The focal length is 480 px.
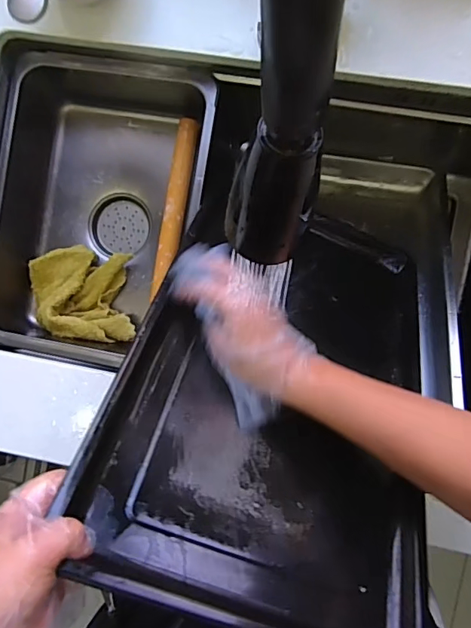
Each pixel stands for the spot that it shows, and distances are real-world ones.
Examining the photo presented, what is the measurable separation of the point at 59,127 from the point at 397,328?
503 mm

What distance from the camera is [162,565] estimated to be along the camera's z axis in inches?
12.61

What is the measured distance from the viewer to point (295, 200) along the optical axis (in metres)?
0.251

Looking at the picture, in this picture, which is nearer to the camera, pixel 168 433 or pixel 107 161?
pixel 168 433

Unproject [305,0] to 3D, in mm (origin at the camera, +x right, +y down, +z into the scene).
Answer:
(22, -97, 153)

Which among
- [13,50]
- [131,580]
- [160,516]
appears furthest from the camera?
[13,50]

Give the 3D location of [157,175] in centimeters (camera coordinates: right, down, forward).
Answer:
(-10.3, -18.2, 64.5)

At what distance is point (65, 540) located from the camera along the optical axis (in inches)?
11.10

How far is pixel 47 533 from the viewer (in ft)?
0.924

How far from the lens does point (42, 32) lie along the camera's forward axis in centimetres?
54.1

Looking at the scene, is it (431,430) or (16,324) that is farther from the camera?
(16,324)

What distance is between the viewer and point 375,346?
517mm

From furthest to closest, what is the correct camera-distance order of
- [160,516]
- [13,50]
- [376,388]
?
[13,50] > [376,388] > [160,516]

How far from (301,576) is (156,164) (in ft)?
1.692

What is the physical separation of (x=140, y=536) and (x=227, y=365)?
15.4 centimetres

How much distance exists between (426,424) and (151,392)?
0.215 metres

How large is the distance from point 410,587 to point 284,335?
21.6cm

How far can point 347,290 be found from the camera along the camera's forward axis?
565 mm

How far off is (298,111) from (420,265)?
0.480 meters

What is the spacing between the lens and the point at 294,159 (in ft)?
0.740

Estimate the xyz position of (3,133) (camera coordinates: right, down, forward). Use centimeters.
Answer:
(-27.5, -21.3, 58.3)

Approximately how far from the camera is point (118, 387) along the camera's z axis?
379mm

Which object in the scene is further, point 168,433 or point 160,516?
point 168,433
